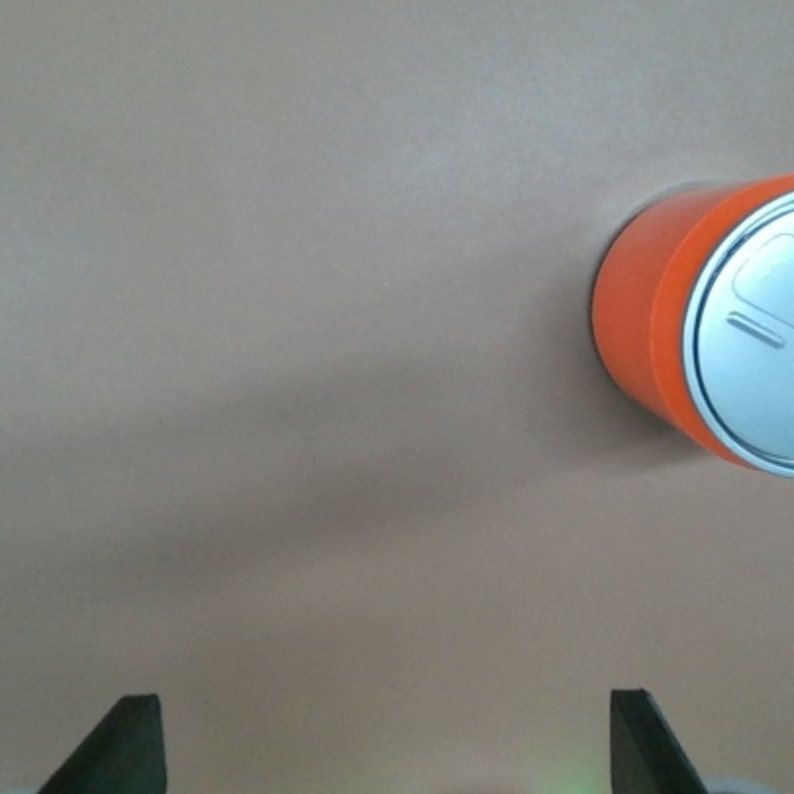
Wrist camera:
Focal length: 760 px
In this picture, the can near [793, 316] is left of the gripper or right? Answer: Right.
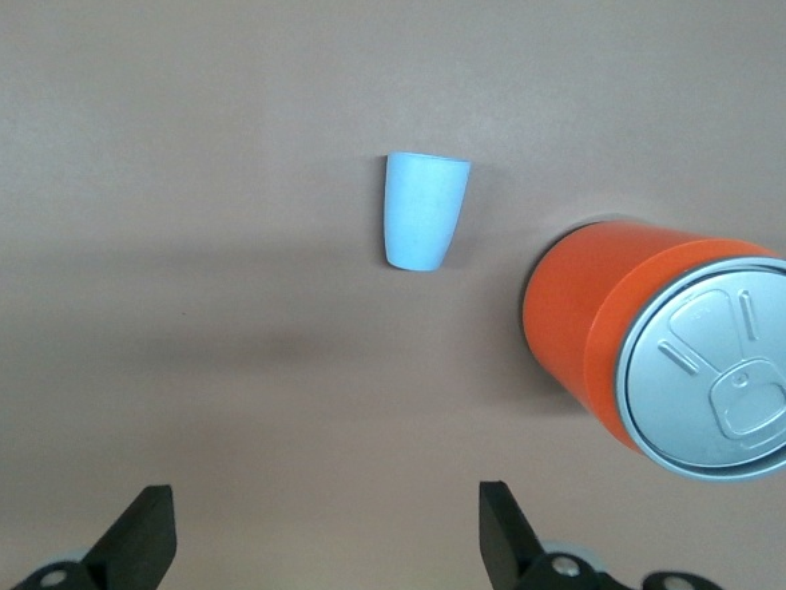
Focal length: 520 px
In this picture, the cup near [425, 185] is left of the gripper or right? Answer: Right.
